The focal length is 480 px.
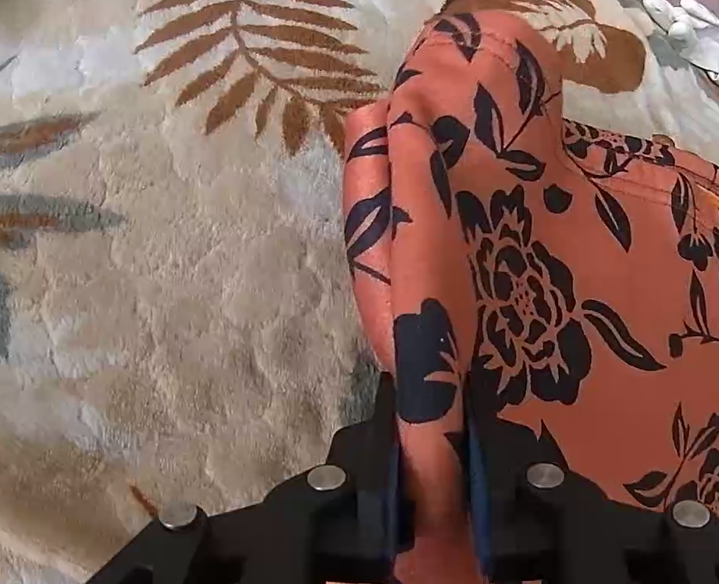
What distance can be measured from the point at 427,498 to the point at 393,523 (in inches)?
0.82

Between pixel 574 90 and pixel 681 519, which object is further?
pixel 574 90

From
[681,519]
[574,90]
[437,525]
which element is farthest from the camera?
[574,90]

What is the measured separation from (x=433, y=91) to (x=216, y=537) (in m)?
0.126

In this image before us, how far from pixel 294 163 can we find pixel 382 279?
88 millimetres

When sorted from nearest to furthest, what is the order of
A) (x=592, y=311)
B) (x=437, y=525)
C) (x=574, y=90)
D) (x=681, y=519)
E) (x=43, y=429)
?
(x=681, y=519) → (x=437, y=525) → (x=43, y=429) → (x=592, y=311) → (x=574, y=90)

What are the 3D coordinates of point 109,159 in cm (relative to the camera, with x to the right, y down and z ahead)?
(-9.9, -4.9, 16.4)

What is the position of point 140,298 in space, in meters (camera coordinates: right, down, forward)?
(-0.077, 0.003, 0.157)

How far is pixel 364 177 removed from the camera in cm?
12.7

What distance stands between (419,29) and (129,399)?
215 millimetres

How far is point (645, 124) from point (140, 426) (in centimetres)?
30.9

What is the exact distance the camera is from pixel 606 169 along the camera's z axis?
0.639 feet

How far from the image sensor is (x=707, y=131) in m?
0.272

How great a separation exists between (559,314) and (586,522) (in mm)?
102

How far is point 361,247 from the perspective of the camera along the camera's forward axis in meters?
0.122

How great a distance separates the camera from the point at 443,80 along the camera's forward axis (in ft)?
0.437

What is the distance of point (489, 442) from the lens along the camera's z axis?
9.0 centimetres

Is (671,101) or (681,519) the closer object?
(681,519)

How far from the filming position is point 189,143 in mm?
174

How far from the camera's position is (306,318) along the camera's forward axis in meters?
0.171

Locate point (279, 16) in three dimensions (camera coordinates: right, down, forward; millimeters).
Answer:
(-41, -128, 197)

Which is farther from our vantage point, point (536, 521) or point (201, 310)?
point (201, 310)

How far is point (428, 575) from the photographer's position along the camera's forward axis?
0.306ft
